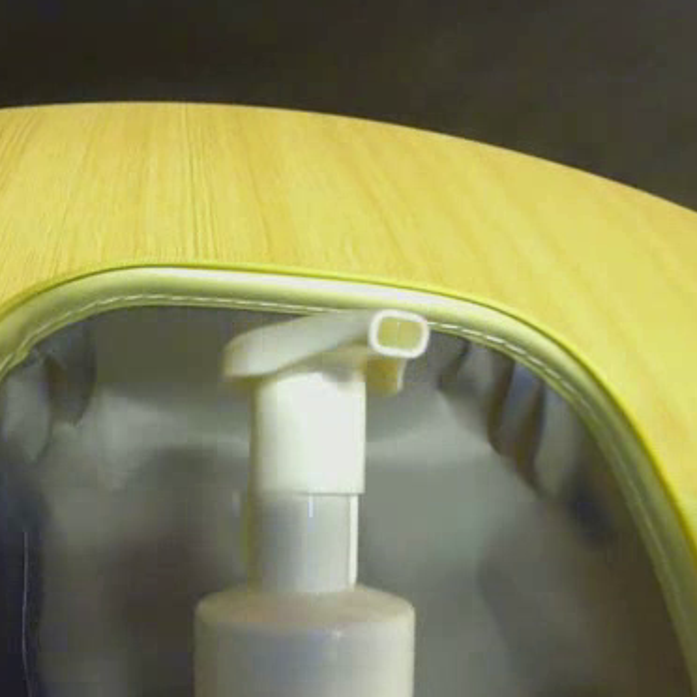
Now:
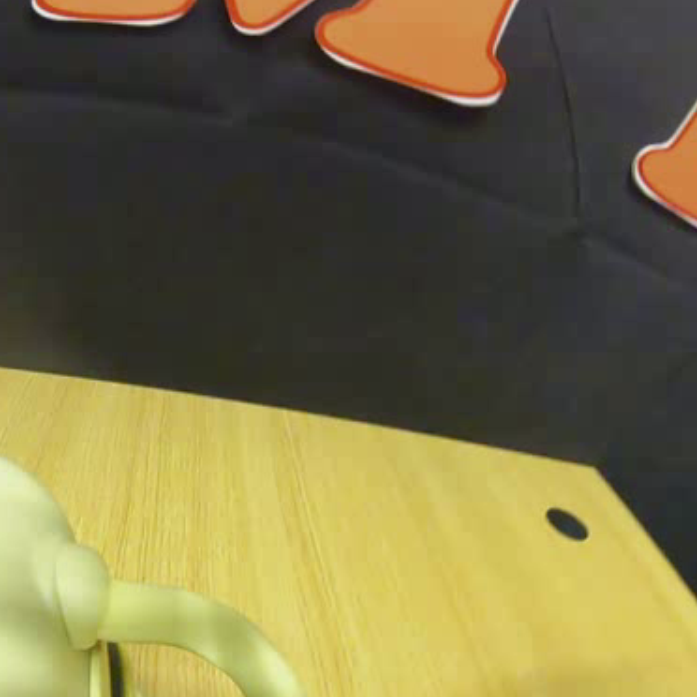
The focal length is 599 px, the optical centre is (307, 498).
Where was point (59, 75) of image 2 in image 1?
out of view
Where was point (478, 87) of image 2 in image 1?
out of view
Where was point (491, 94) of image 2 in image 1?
out of view
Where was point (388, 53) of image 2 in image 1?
out of view
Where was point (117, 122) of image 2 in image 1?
out of view
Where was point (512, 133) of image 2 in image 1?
out of view
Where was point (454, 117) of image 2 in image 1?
out of view
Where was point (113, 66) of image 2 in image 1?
out of view
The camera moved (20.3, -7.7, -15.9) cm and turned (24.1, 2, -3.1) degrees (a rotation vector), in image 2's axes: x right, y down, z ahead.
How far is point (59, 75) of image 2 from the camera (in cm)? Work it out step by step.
Match in image 1: out of view, so can't triangulate
Depth by eye ≈ 34.4 cm
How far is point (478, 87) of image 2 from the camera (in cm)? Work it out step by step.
Match in image 1: out of view, so can't triangulate
Depth by eye ≈ 37.4 cm
